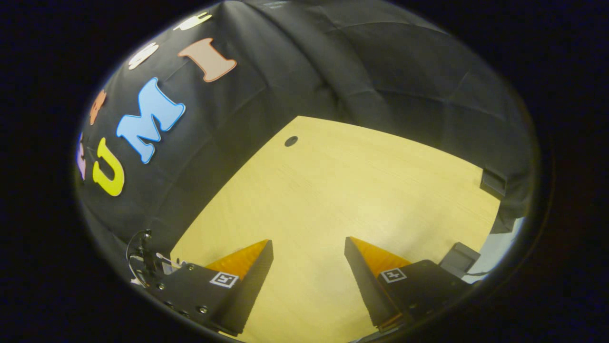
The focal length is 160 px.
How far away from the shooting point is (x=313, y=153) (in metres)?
0.472

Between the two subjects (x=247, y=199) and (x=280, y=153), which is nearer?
(x=247, y=199)

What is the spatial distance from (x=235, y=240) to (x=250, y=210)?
0.118m

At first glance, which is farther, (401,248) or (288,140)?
(288,140)

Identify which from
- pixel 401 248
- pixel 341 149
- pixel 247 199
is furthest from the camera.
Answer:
pixel 247 199

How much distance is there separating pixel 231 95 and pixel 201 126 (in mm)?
212

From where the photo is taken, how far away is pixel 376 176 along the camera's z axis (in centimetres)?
30.4

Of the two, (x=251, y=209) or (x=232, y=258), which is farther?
(x=251, y=209)

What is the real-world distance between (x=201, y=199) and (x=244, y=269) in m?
0.799

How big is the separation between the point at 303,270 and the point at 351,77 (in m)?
0.832

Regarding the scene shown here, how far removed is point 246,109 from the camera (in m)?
0.636

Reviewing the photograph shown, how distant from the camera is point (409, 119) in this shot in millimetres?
522

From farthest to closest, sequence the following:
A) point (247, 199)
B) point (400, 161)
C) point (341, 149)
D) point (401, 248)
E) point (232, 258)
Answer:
point (247, 199) → point (341, 149) → point (400, 161) → point (401, 248) → point (232, 258)

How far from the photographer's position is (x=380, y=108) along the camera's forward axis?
609 mm

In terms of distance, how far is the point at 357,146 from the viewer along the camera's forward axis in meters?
0.392

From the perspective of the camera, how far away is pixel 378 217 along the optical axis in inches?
9.79

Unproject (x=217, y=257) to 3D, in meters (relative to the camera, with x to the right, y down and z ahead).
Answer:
(-0.283, 0.299, 0.365)

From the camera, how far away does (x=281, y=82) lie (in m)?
0.641

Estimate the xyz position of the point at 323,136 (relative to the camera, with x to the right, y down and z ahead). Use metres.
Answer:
(0.063, -0.152, 0.509)

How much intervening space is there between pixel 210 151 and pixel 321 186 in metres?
0.581

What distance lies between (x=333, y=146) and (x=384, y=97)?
42.2 cm

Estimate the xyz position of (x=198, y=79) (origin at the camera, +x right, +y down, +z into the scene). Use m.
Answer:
(-0.473, -0.479, 0.415)

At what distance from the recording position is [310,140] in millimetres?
528
